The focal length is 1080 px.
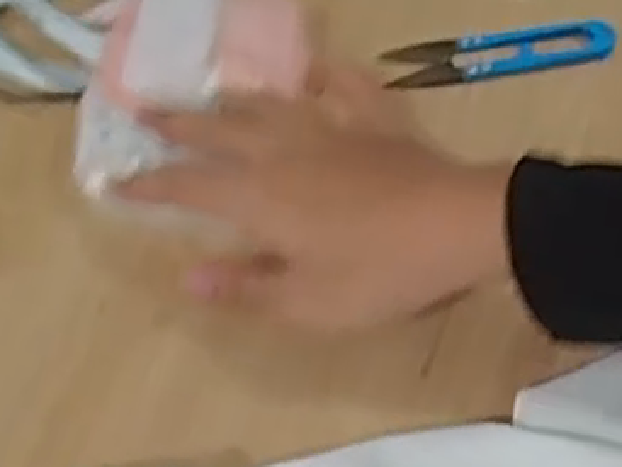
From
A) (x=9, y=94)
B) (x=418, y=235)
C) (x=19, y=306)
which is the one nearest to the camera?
(x=418, y=235)

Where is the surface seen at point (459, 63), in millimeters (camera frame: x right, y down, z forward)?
(78, -89, 574)

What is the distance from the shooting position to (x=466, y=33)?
0.58 metres

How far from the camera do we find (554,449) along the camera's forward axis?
1.420 feet

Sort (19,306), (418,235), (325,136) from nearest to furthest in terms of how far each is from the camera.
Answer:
(418,235) < (325,136) < (19,306)

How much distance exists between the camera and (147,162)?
51.6 centimetres

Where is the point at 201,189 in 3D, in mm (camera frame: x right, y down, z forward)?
(-48, -19, 479)

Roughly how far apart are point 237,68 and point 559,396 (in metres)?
0.23

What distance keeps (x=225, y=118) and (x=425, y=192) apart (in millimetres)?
126

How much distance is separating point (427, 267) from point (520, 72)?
18.8 cm

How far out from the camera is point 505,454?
17.15 inches

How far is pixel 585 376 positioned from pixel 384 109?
0.597 feet

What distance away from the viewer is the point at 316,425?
1.577ft

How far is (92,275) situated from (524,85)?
0.795 feet

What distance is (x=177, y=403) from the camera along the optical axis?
1.612 ft

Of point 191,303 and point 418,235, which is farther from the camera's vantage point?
point 191,303

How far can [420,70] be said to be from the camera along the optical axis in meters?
0.57

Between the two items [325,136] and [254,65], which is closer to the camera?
[325,136]

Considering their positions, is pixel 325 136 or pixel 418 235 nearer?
pixel 418 235

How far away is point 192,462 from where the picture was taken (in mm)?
478

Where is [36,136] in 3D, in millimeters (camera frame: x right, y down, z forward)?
(-144, -51, 571)

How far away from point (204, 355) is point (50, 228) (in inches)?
4.27

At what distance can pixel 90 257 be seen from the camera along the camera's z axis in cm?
53.1
